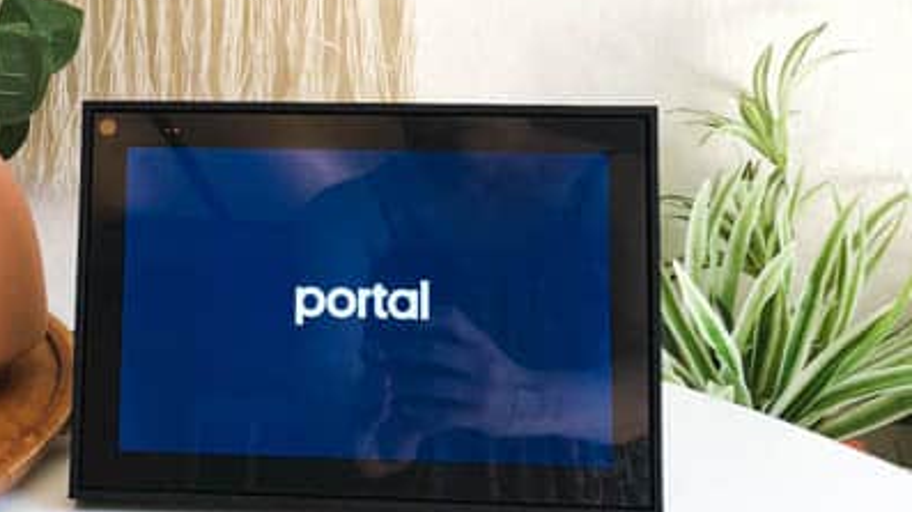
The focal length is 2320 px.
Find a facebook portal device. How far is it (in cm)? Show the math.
Position in the image: (371, 311)
Opposite edges: (81, 301), (655, 320)
Size in pixels = √((655 - 81)² + (320 - 301)²) = 574 px
True size ≈ 24.3 cm
Distance from the camera = focal length · true size / size in pixels = 2320 · 24.3 / 574 = 98.2 cm
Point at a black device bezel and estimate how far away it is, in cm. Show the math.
Position in the image: (336, 474)
Opposite edges: (79, 317), (658, 322)
Size in pixels = √((658 - 79)² + (322 - 317)²) = 579 px
True size ≈ 24.4 cm
Distance from the camera = focal length · true size / size in pixels = 2320 · 24.4 / 579 = 97.8 cm
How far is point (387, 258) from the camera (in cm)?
98.5
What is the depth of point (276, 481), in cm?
96.5
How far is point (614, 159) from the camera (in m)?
0.988
